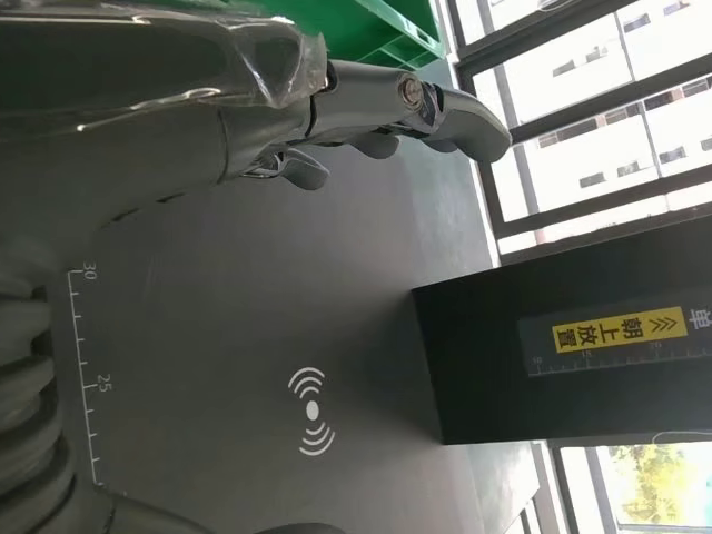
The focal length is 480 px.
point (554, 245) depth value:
3.477 m
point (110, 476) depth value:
0.203 m
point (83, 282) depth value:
0.212 m
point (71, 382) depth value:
0.198 m
